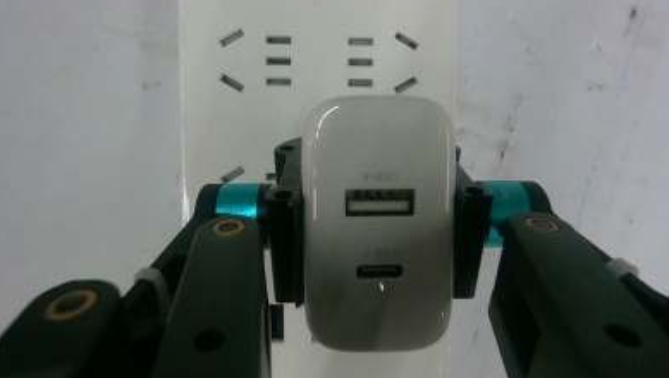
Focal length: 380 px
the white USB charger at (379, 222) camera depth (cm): 9
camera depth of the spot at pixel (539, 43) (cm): 15
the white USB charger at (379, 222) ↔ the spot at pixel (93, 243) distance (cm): 12
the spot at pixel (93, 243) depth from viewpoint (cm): 15
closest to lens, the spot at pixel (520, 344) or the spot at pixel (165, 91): spot at pixel (520, 344)
